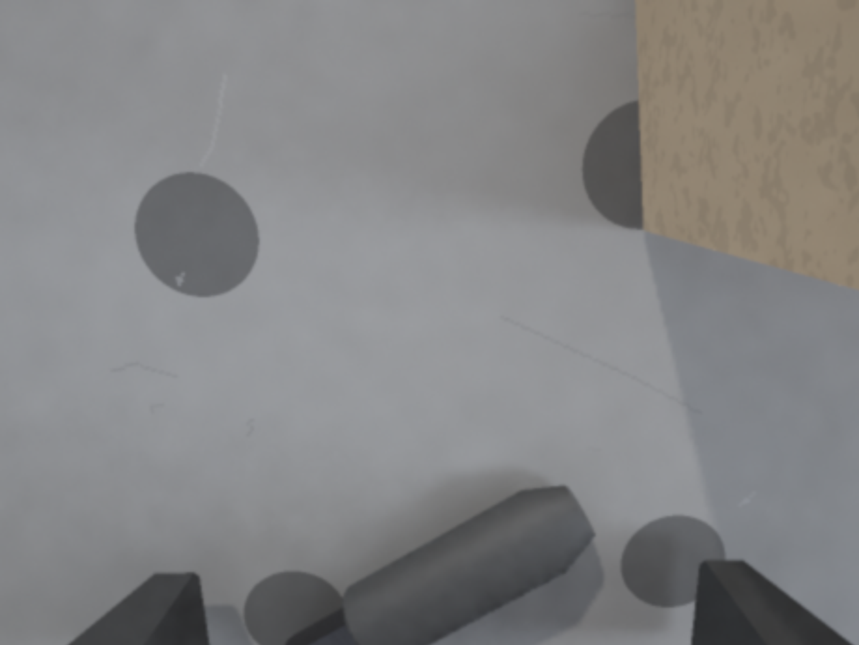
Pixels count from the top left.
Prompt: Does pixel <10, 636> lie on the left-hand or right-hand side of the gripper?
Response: Left.

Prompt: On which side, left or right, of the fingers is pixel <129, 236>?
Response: Left.

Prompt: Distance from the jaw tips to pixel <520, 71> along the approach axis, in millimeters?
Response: Roughly 6 mm.

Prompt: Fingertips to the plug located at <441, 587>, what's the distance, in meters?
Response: Roughly 0.01 m.

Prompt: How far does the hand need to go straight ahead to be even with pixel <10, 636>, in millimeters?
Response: Roughly 5 mm.

